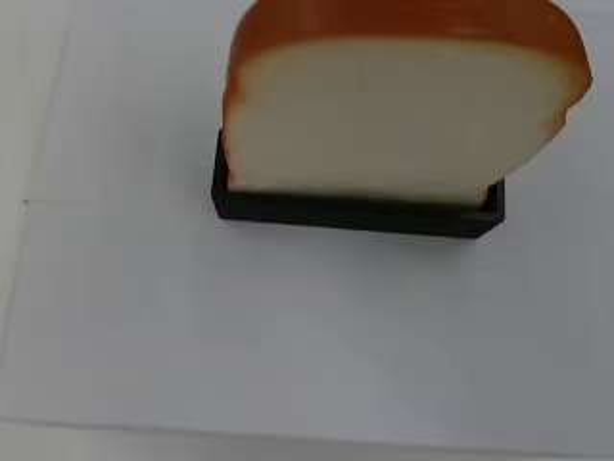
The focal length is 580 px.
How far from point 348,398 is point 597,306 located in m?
0.164

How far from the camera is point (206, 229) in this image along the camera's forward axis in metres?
0.367

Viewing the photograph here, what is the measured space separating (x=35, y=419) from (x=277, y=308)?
145 mm

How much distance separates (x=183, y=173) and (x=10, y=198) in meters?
0.110

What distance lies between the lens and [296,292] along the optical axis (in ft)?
1.149

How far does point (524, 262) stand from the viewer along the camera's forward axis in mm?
364

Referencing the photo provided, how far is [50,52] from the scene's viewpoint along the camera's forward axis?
400mm

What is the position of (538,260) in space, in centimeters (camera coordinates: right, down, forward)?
(14.2, 1.9, 36.5)

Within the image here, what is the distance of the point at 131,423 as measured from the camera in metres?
0.324

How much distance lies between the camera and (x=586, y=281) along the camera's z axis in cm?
36.3

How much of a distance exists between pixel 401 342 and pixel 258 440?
10.0cm

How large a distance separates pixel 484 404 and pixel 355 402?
0.074m

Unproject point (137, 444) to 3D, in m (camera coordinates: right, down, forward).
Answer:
(-0.095, 0.118, 0.324)

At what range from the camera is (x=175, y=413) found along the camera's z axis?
0.326m

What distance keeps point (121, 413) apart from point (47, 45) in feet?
0.827

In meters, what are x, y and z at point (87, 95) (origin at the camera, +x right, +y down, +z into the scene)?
(-0.149, -0.091, 0.393)

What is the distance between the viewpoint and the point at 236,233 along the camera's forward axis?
1.202 ft

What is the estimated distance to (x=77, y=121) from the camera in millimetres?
388
